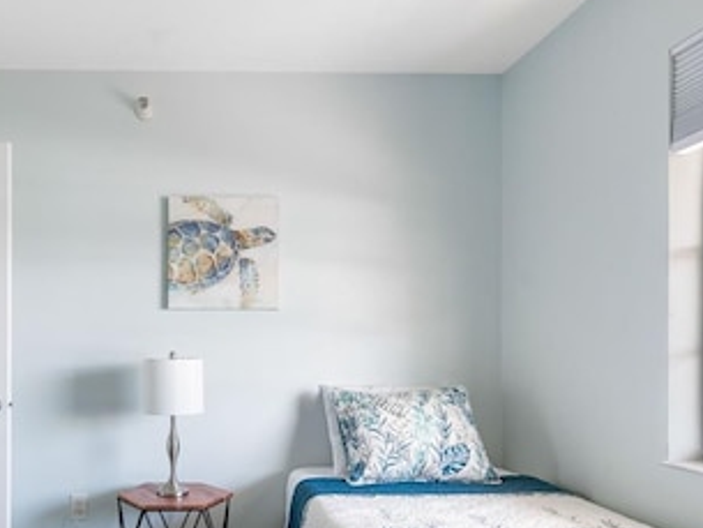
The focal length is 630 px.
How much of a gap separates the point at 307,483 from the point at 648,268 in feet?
4.90

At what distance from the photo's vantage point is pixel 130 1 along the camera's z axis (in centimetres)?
234

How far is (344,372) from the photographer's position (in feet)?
9.85

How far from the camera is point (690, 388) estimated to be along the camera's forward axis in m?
2.18

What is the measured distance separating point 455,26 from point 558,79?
1.60 ft

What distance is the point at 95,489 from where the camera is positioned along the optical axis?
271cm

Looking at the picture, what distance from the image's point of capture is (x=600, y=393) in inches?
98.1

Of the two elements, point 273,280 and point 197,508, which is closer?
point 197,508

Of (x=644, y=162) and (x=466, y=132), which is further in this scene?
(x=466, y=132)

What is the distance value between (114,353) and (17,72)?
140 centimetres

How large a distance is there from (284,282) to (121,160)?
964 millimetres

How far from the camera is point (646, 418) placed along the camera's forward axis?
2251mm

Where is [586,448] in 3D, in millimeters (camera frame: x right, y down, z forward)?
(888, 725, 2558)

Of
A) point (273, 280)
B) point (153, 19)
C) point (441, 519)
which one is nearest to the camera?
point (441, 519)

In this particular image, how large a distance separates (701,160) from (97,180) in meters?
2.38

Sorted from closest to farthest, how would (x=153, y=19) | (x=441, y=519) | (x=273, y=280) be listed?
(x=441, y=519) → (x=153, y=19) → (x=273, y=280)

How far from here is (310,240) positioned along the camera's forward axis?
3.02 meters

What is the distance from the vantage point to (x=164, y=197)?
2.91m

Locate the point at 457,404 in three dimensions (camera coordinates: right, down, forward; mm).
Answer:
(452, 637, 2876)

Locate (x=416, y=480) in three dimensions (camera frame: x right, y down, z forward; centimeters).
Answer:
(25, 91, 263)

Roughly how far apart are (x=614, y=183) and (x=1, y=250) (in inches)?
97.7

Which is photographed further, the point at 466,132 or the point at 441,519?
the point at 466,132

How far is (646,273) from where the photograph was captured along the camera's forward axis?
229cm
